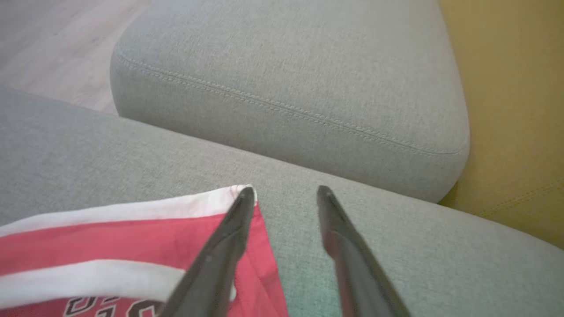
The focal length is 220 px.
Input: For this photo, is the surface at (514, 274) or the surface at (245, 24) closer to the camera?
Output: the surface at (514, 274)
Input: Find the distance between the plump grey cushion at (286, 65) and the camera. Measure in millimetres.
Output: 289 mm
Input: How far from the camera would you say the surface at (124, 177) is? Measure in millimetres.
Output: 164 mm
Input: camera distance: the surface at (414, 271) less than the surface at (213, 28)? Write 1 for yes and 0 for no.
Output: 1
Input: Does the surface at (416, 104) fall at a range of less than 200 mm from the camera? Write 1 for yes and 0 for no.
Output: 0
